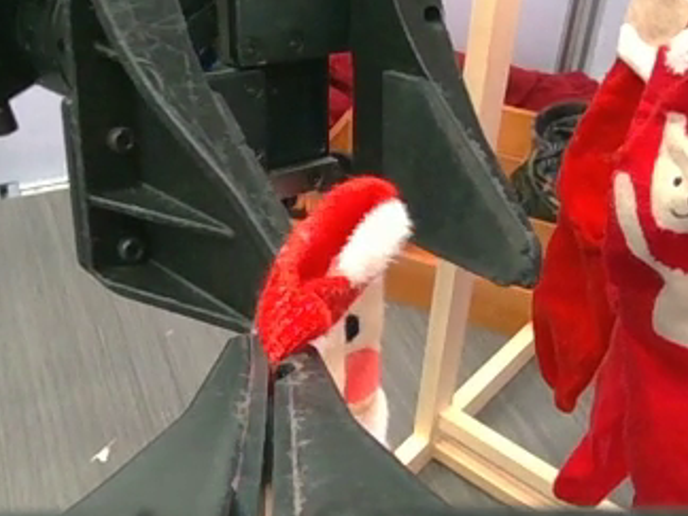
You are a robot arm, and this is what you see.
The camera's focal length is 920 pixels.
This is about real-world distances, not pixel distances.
pixel (x=20, y=470) to pixel (x=94, y=164) dist - 0.423 metres
depth order pixel (x=94, y=164) vs pixel (x=635, y=376) - farther - Pixel (x=635, y=376)
more distant: pixel (x=606, y=160) or pixel (x=20, y=470) - Pixel (x=20, y=470)
pixel (x=602, y=52) vs pixel (x=141, y=209) nearer - Pixel (x=141, y=209)
pixel (x=404, y=30) distance to camera - 0.252 metres
pixel (x=606, y=160) → pixel (x=404, y=30) length - 0.100 metres
